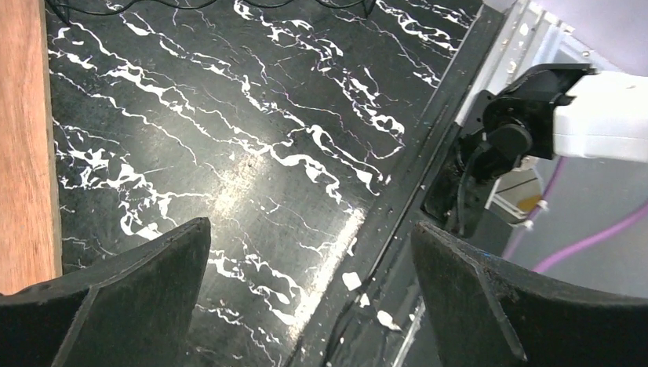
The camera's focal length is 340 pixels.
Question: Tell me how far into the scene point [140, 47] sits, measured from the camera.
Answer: approx. 38.2 cm

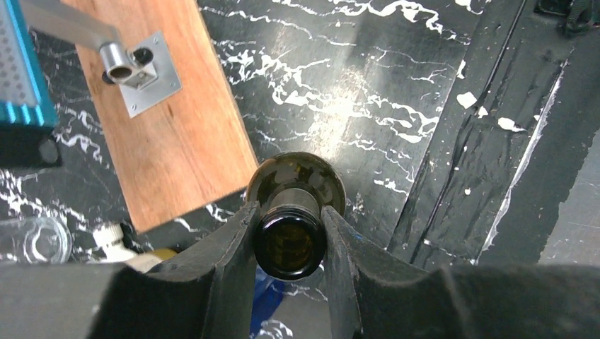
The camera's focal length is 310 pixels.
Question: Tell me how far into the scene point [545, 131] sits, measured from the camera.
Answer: approx. 34.3 cm

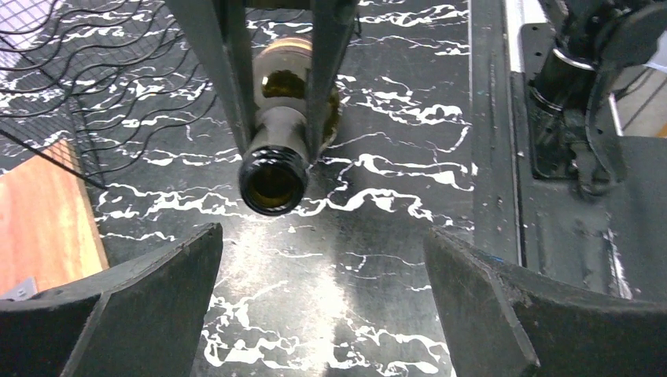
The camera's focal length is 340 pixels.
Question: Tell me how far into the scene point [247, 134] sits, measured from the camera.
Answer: approx. 16.1 cm

